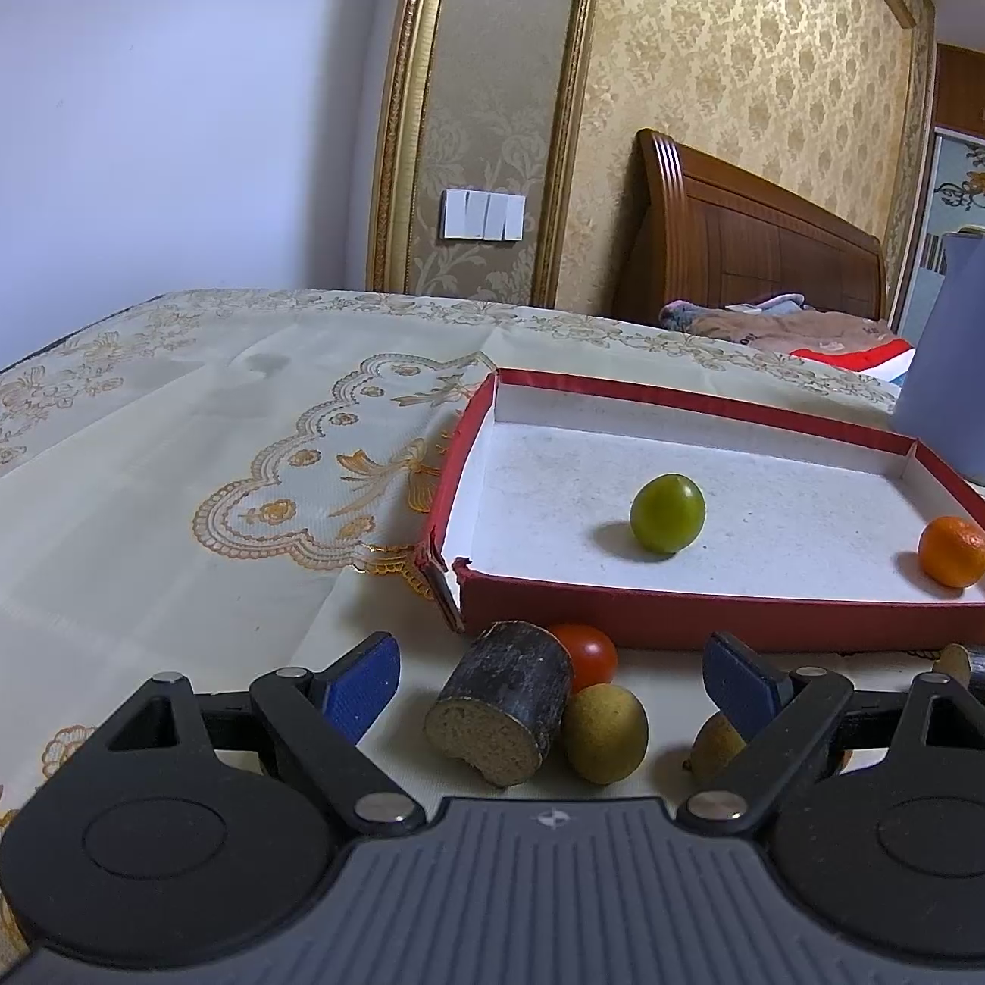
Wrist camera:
- Report the depth value at the dark stubby cylinder at pixel (496, 716). [millimetres] Answer in a sentence.
- I'd estimate 135 mm.
- narrower than 50 mm, the green fruit at pixel (669, 508)? Answer yes or no.
- yes
- More than 20 mm wide: is that true of the dark stubby cylinder at pixel (496, 716)? Answer yes or no.
- yes
- Estimate depth: the orange at pixel (955, 551). [millimetres] Tell me briefly.
- Roughly 246 mm.
- What's the distance from my viewpoint to the green fruit at pixel (669, 508), in millimetres? Tell me briefly.
- About 240 mm.
- What is the direct line distance between the orange at pixel (955, 551) and the green fruit at pixel (669, 508), in millimetres? Tell me briefly.
- roughly 166 mm
- what depth is the red tomato at pixel (593, 655) at
[millimetres] Tell me briefly.
- About 169 mm.
